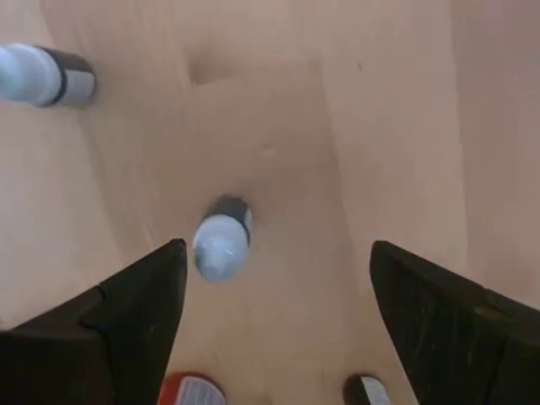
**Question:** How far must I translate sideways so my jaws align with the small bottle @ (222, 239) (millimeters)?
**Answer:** 19 mm to the left

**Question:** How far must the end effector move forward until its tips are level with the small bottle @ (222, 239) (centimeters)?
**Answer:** ~0.6 cm

